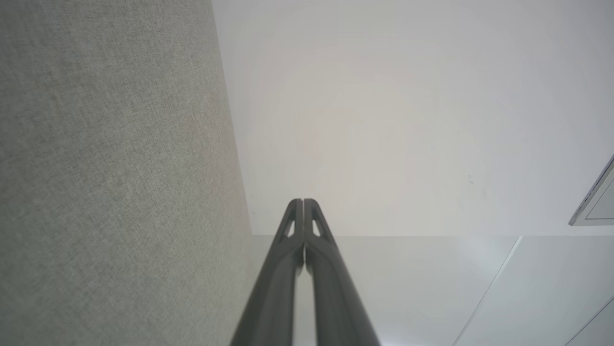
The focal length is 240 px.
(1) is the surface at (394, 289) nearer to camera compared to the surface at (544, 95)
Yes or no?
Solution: No.
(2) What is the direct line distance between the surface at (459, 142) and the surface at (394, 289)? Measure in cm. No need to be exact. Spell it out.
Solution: Sixty-seven centimetres.
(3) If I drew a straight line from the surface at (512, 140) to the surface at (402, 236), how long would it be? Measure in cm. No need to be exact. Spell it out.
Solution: Forty-three centimetres.
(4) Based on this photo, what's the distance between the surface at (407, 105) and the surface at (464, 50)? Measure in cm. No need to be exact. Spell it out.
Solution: Sixteen centimetres.
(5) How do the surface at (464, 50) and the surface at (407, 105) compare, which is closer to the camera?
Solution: The surface at (464, 50).
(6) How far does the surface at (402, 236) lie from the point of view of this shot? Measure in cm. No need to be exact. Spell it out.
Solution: Eighty-one centimetres.
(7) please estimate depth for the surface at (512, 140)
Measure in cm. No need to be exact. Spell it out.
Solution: Sixty centimetres.
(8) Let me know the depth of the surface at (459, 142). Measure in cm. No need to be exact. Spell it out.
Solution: Sixty-two centimetres.
